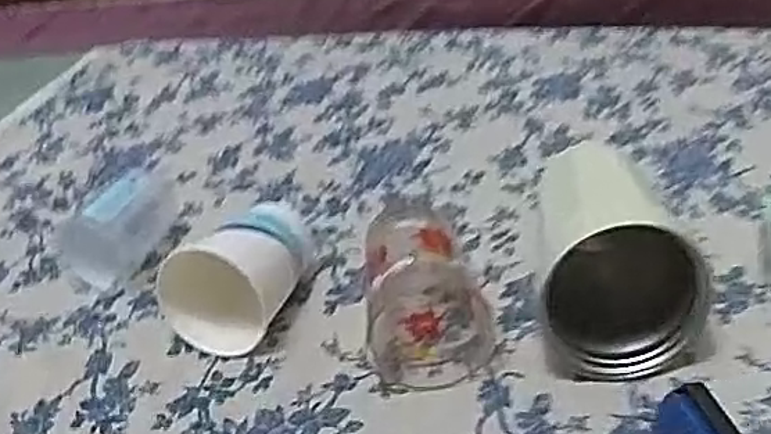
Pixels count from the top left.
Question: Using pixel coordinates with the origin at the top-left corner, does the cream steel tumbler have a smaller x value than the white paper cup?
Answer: no

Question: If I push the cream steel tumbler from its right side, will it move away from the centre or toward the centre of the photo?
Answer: toward the centre

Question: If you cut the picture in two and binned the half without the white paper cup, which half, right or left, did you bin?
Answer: right

